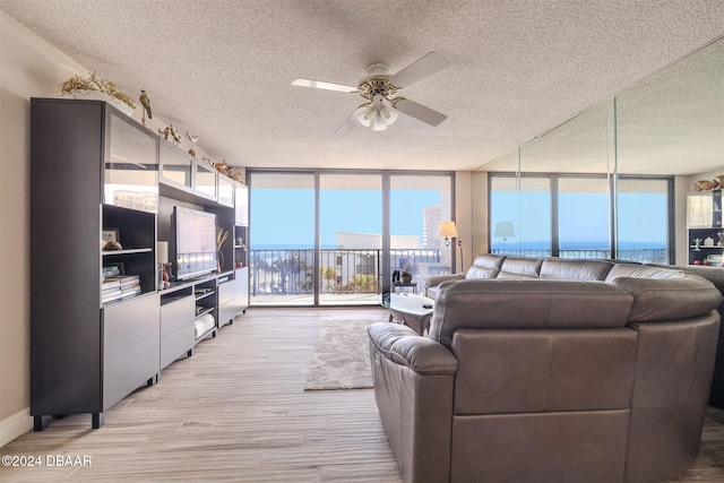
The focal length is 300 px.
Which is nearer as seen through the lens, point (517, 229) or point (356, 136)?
point (356, 136)

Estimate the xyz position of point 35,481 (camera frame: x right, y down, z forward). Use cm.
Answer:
(-157, 116, 144)

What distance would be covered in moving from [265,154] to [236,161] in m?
0.68

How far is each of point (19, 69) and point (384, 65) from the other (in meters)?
2.18

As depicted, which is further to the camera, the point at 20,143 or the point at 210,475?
the point at 20,143

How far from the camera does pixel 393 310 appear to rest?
3135mm

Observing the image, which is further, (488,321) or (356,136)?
(356,136)

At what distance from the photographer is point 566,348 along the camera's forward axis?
3.90 feet

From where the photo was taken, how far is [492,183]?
5.20 meters

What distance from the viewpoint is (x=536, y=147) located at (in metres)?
3.84

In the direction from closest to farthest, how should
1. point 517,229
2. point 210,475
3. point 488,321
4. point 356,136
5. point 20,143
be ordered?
point 488,321 → point 210,475 → point 20,143 → point 356,136 → point 517,229

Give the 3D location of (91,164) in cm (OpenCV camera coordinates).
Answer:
(-164, -46, 181)

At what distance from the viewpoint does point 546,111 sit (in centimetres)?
291

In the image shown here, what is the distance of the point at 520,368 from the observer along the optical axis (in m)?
1.19

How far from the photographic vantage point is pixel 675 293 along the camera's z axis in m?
1.25

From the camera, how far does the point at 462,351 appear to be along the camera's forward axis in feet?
3.84

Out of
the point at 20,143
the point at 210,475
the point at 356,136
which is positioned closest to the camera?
the point at 210,475

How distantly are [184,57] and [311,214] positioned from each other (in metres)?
3.29

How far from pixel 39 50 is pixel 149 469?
2.54m

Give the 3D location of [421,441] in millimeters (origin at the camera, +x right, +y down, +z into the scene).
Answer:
(234, 789, 1180)

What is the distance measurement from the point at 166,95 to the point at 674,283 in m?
3.57

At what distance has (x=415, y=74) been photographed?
1832 mm

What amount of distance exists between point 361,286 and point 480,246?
2457 millimetres
